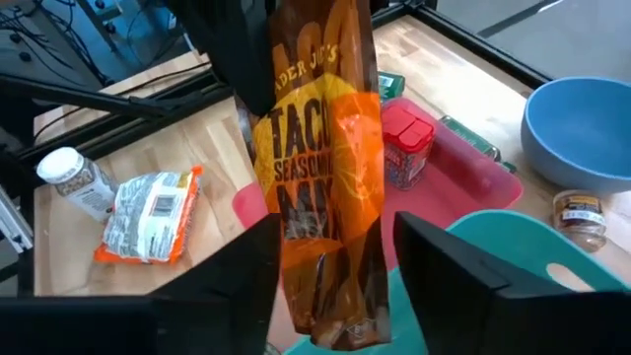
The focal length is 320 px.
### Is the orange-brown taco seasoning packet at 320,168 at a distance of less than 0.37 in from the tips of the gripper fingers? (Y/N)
N.

